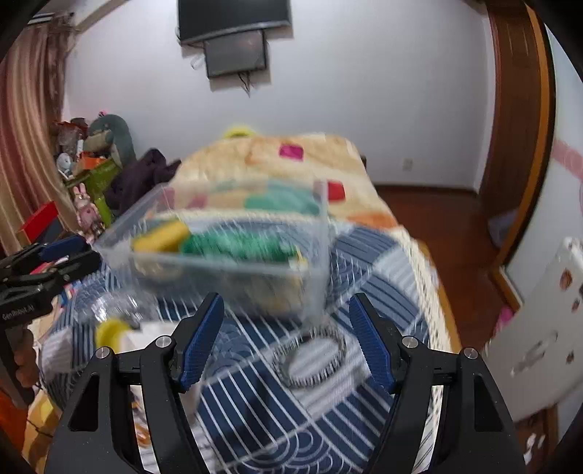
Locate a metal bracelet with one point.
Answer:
(313, 352)

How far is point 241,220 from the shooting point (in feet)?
1.145

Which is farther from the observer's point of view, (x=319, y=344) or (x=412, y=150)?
(x=412, y=150)

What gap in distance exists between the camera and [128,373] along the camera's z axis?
0.056m

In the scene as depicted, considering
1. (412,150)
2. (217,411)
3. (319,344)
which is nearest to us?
(217,411)

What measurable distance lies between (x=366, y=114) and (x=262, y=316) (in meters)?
1.596

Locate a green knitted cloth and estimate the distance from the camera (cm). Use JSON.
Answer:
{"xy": [237, 244], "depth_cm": 17.2}

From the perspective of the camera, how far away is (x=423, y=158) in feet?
4.907

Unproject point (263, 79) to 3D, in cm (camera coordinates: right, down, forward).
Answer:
(-14.0, -106.9, 119.5)

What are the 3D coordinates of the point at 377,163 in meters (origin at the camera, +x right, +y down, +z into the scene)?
(0.710, -0.611, 1.558)

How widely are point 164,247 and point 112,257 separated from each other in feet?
0.210

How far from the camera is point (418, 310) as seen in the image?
19.1cm

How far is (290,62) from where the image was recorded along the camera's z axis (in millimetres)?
1118

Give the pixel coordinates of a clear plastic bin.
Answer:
(233, 270)

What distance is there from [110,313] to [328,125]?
158.8 centimetres

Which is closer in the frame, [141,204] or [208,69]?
[141,204]

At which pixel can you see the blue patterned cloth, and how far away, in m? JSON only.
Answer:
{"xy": [383, 277], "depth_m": 0.224}

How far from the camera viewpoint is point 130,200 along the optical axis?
0.675 metres

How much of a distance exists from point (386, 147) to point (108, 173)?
2099 millimetres

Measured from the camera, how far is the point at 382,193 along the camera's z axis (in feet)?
5.522

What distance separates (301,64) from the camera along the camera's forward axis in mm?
1126

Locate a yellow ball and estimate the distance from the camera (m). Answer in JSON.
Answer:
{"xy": [109, 328], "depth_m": 0.156}
